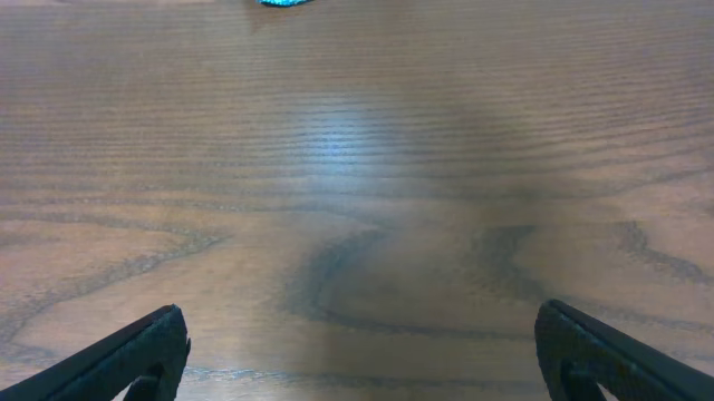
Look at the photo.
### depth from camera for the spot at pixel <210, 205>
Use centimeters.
19.2 cm

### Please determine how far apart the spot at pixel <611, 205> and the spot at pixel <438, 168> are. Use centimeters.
9.4 cm

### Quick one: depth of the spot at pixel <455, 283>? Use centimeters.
17.6 cm

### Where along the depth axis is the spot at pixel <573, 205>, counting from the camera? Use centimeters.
19.4 cm

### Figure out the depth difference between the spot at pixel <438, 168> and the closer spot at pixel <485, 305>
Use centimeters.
3.1 cm

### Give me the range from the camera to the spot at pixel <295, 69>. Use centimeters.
23.2 cm

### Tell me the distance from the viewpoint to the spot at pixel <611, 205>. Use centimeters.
19.4 cm

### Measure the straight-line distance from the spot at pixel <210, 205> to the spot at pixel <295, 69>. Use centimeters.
10.3 cm

